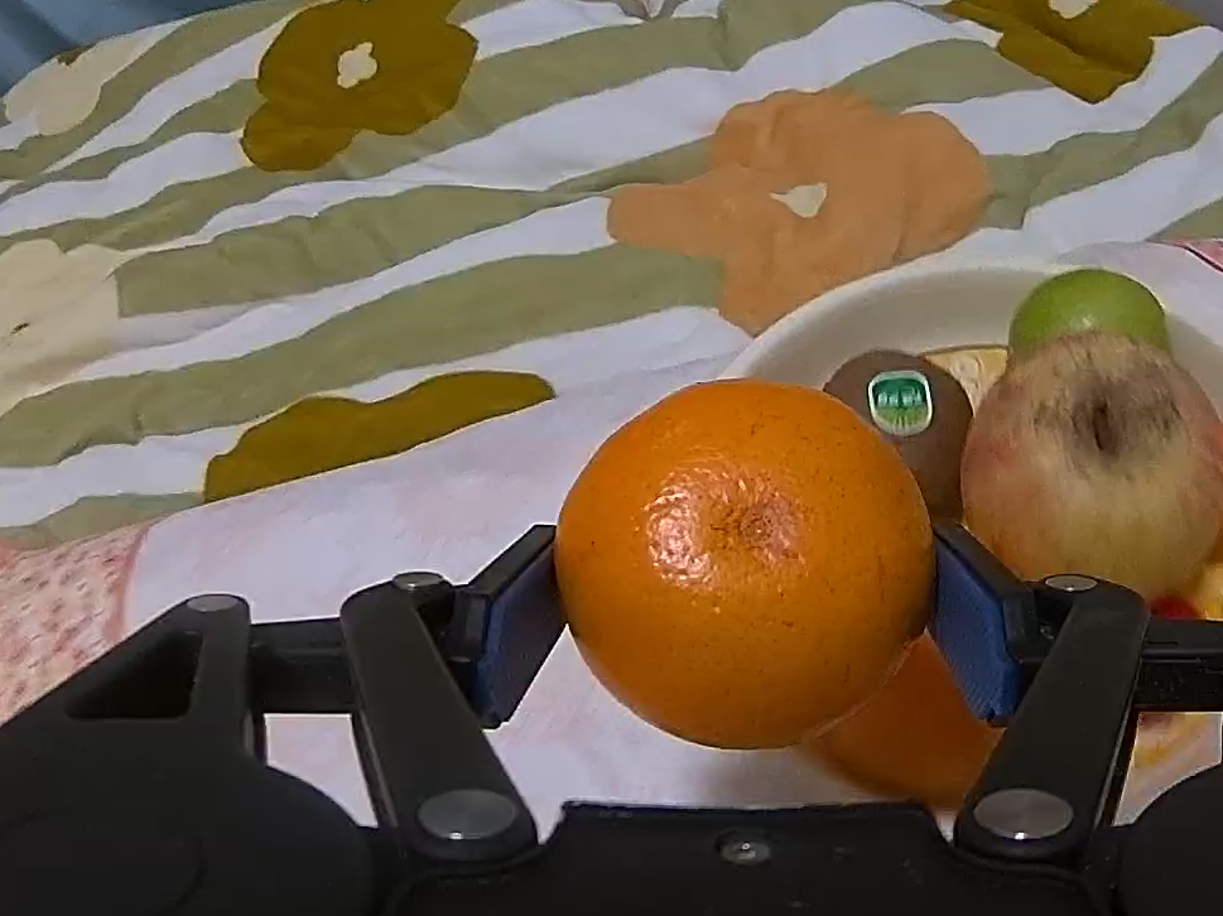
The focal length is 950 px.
### In the camera's view, should the gripper head right or left to get from the large orange seen at (x=744, y=544) to the round green apple seen at (x=1087, y=299)?
right

### In a nearest-first ordering of the round green apple seen at (x=1087, y=299) and the large orange seen at (x=744, y=544) by distance from the camera, would placing the large orange seen at (x=744, y=544) second be wrong or correct?
wrong

### If the photo is flipped horizontally, on which side of the large orange seen at (x=744, y=544) would the round green apple seen at (x=1087, y=299) appear: left or right?
left

### To get the large orange seen at (x=744, y=544) sharp after focusing on the round green apple seen at (x=1087, y=299), would the focus have to move farther out?
no

